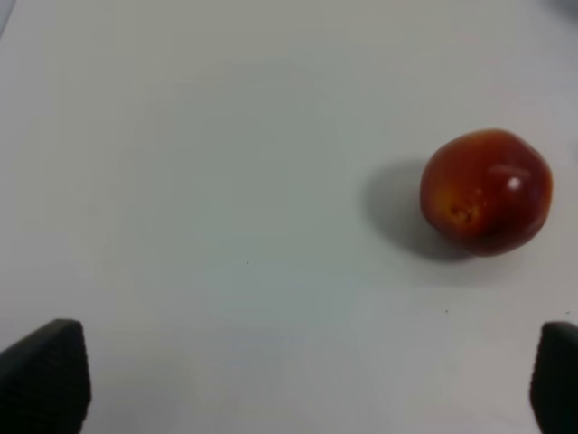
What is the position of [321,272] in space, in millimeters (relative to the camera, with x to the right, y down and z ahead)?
(17, 34, 354)

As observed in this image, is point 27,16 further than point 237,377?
Yes

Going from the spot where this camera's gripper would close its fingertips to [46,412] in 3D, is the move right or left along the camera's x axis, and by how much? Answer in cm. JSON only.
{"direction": "left", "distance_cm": 5.0}

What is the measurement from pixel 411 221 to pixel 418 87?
119 mm

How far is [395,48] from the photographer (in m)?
0.445

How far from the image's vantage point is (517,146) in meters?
0.319

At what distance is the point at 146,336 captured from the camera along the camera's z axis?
0.335 meters

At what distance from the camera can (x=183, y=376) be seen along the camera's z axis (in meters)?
0.324

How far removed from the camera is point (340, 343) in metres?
0.333

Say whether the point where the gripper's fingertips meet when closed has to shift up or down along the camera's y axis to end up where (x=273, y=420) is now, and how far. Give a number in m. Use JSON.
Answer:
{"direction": "down", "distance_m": 0.083}

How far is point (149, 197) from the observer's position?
0.381 m

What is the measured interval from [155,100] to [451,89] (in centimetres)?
22.7

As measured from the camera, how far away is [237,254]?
36.0cm

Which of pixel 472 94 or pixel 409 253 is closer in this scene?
pixel 409 253

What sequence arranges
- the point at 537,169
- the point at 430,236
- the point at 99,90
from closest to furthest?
the point at 537,169, the point at 430,236, the point at 99,90

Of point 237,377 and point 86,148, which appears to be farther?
point 86,148

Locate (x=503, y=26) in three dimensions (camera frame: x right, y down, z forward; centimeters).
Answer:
(17.2, -15.9, 45.6)

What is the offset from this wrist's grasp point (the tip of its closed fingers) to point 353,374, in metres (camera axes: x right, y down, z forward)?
(0.032, 0.061, 0.200)

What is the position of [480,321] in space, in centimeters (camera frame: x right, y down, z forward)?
(11.4, 6.2, 33.9)

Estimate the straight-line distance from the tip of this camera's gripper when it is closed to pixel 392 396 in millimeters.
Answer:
213

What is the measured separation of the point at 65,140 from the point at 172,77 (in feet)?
0.310

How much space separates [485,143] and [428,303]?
103 mm

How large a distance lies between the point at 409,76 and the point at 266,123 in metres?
0.119

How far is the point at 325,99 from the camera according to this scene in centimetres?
42.1

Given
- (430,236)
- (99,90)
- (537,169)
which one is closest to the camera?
(537,169)

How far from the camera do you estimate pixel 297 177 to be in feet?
1.274
